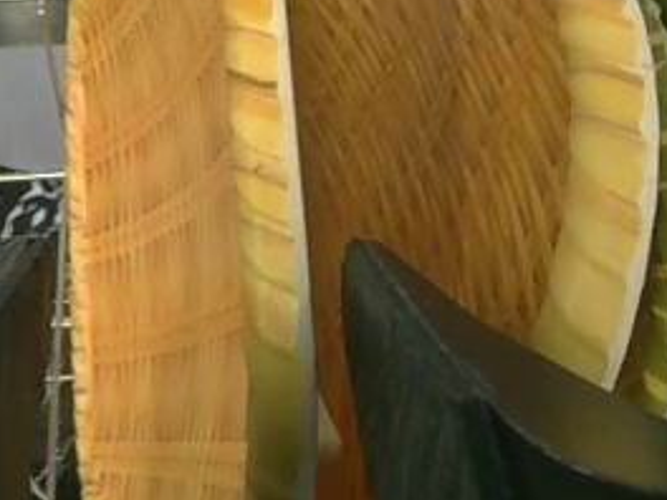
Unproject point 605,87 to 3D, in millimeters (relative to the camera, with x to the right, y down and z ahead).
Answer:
(34, -21, 128)

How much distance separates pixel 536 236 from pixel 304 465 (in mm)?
46

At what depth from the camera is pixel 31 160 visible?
0.716m

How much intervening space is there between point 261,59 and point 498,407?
77 millimetres

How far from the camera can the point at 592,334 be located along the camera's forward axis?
121 mm

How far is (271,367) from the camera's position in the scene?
0.471 ft

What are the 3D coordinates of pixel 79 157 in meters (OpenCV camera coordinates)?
(-0.085, -0.031, 0.321)

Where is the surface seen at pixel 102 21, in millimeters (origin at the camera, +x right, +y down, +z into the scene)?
(-74, -73, 305)

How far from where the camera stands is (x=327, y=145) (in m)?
0.259

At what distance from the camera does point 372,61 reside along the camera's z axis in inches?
9.33

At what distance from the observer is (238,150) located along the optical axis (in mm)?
148

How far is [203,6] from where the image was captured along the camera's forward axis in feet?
0.751

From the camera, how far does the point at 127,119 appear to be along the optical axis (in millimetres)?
297

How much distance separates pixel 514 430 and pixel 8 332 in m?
0.059

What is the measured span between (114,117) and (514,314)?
19.3 centimetres

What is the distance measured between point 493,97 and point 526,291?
40mm

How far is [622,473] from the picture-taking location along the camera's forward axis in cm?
6.7
